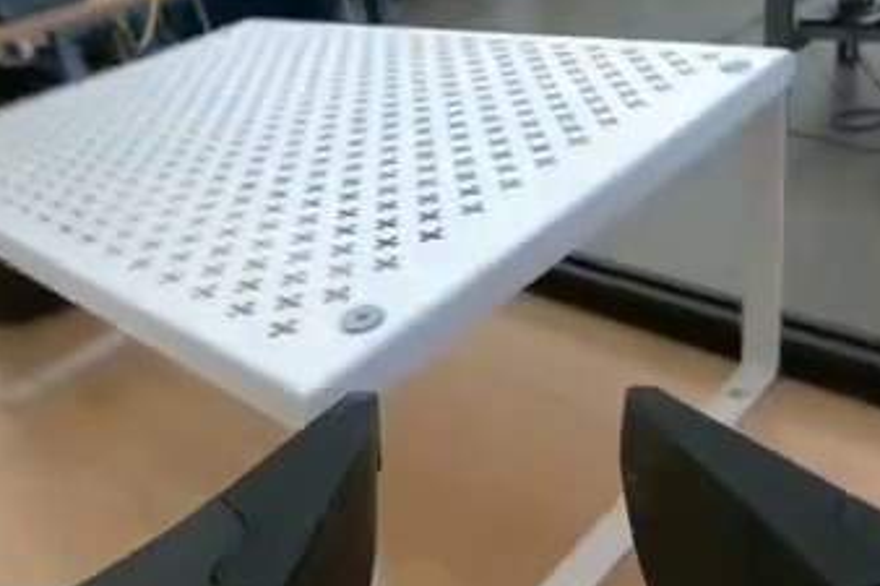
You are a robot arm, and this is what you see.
is the gripper right of the white perforated rack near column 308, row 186
(Y/N)
Answer:
Y
How far forward must the end effector still travel before its fingertips draw level with the white perforated rack? Roughly is fine.
Answer:
16 cm
